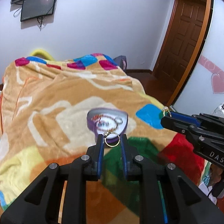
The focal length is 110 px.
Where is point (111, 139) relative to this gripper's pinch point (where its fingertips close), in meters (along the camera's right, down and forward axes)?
(-0.001, 0.019, 0.074)

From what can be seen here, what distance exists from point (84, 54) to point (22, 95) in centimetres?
116.6

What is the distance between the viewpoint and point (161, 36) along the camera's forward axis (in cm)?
150.3

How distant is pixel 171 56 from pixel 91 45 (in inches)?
55.26

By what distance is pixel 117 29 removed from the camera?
1.159m

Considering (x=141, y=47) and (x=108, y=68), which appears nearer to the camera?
(x=108, y=68)

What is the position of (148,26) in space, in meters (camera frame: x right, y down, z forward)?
(0.622, -1.450, 1.270)

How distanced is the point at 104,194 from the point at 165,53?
7.204 feet

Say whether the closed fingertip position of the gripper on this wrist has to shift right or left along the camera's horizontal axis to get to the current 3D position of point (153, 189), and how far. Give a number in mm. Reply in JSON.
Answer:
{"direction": "right", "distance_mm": 23}

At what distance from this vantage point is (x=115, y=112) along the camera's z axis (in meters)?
0.273

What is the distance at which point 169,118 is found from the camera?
13.2 cm

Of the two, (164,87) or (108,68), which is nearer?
(108,68)

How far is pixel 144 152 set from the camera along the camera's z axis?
0.717 feet

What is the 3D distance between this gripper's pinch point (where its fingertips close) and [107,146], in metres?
0.101

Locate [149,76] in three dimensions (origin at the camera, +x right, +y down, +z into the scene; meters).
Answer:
(0.770, -0.724, 1.994)

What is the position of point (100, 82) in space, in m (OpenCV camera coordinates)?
(-0.044, -0.113, 0.394)

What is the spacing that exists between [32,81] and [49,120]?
12.12 inches

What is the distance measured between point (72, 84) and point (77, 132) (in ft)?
0.578

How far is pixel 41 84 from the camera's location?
370mm

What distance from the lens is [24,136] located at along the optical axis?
18.6 cm

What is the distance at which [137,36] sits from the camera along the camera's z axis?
4.461 feet

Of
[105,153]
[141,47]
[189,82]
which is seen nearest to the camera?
[105,153]

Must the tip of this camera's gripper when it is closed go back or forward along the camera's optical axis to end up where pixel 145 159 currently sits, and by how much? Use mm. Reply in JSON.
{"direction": "back", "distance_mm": 56}

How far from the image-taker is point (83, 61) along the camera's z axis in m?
0.655

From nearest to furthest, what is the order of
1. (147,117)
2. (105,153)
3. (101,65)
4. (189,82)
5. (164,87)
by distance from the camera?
(105,153) < (147,117) < (101,65) < (189,82) < (164,87)

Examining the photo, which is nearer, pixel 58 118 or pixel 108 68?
pixel 58 118

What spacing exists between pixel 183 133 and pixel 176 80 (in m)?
1.913
